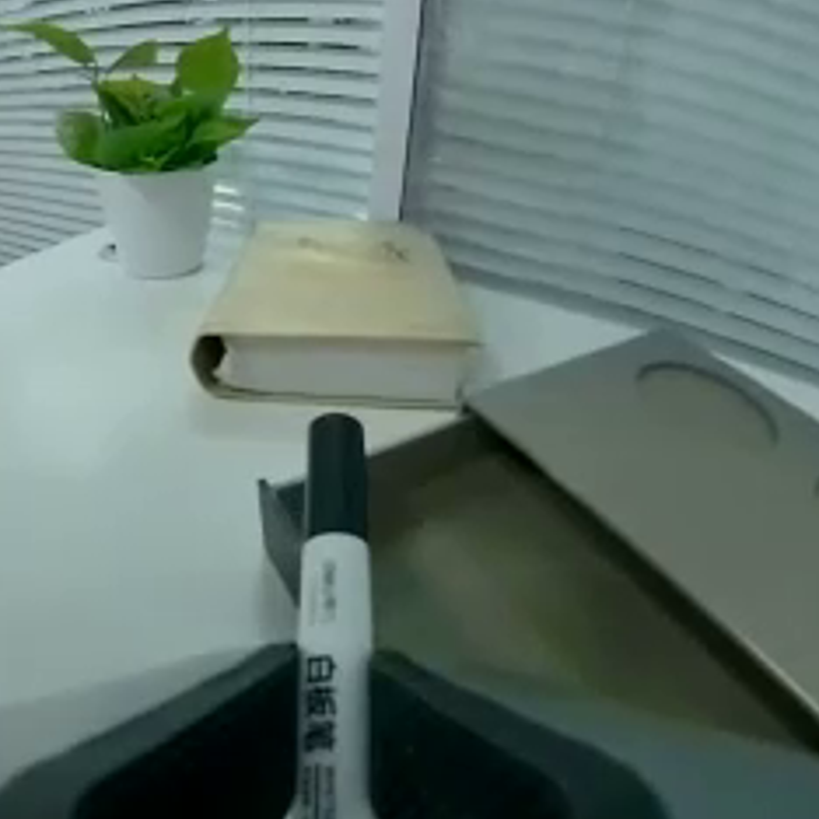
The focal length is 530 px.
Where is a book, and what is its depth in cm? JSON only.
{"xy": [341, 320], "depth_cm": 29.3}
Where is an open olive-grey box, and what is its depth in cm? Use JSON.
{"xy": [568, 575], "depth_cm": 21.2}
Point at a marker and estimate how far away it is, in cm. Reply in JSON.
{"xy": [334, 561], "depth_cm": 12.2}
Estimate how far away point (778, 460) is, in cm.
21.5
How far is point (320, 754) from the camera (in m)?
0.101
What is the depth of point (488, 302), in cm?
44.6
